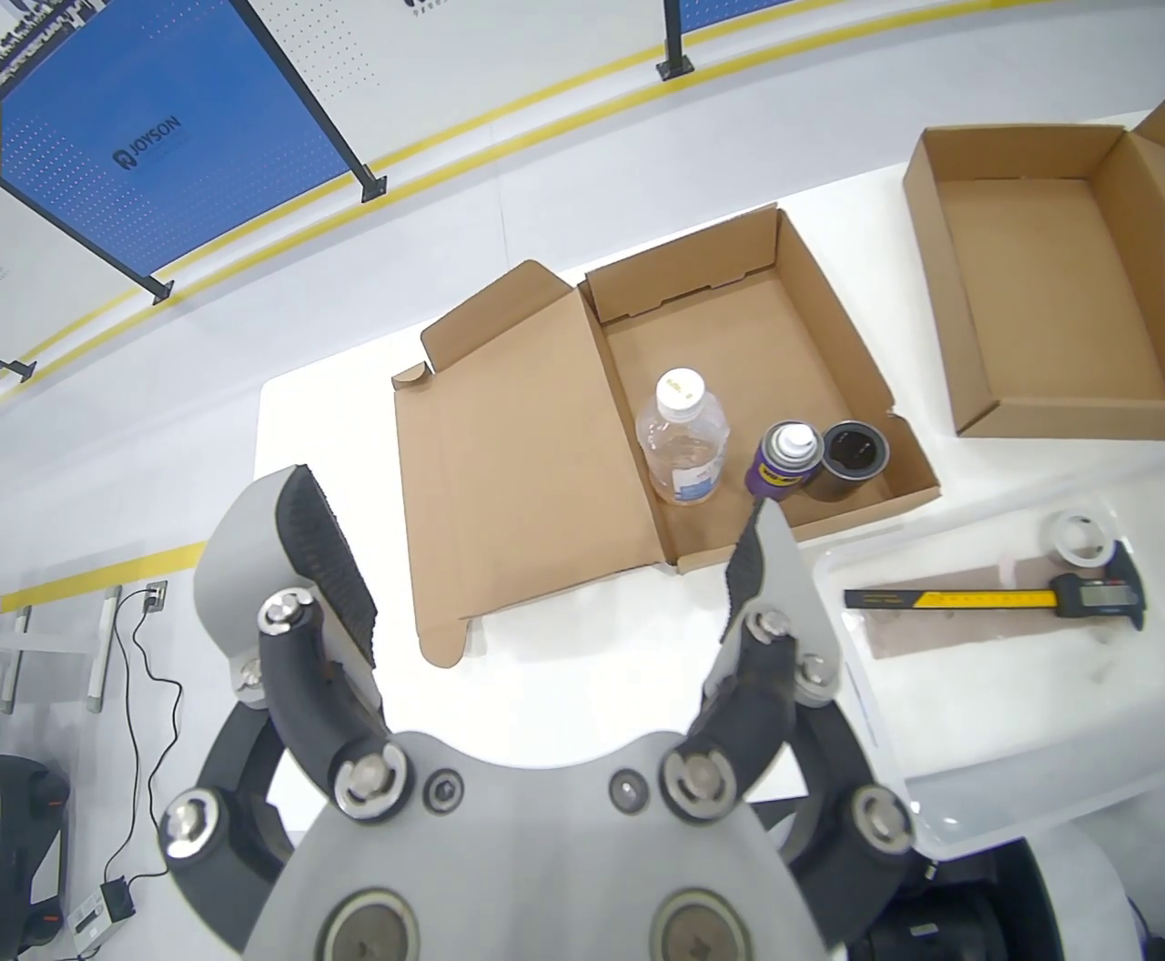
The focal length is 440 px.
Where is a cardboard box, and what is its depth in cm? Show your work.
Pixel: (523, 471)
Edge pixels: (403, 493), (859, 337)
Size in the image = sqrt((859 - 403)^2 + (493 - 337)^2) = 482 px
Physical size ≈ 49.1 cm
Distance from the camera = focal length * physical size / size in the image = 440 * 49.1 / 482 = 44.8 cm
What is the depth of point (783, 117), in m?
1.539
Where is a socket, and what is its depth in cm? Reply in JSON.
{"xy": [156, 599], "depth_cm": 163.0}
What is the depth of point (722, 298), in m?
0.486
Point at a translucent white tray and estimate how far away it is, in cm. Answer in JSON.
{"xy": [997, 735], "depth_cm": 31.3}
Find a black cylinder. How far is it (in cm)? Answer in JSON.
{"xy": [856, 459], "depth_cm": 35.3}
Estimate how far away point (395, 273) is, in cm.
184.7
